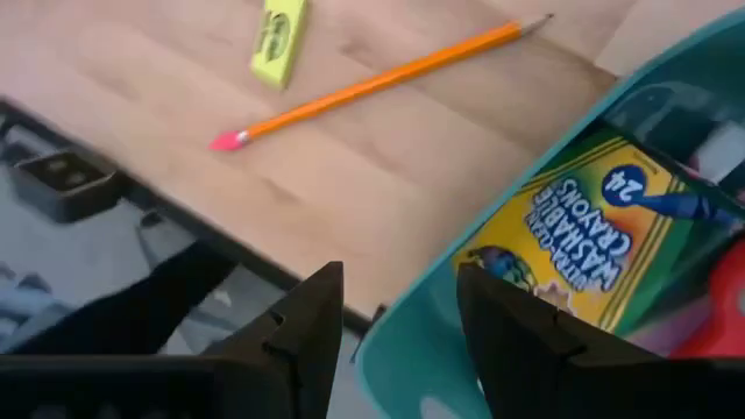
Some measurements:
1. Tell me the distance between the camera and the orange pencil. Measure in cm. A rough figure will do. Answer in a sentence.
From the lens, the orange pencil is about 19 cm away.
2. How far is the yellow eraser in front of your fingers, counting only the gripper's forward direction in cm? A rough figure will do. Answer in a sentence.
The forward distance from the fingertips along the approach axis to the yellow eraser is 13 cm.
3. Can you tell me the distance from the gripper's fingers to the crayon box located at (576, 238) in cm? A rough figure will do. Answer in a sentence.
From the fingertips, the distance to the crayon box comes to 8 cm.
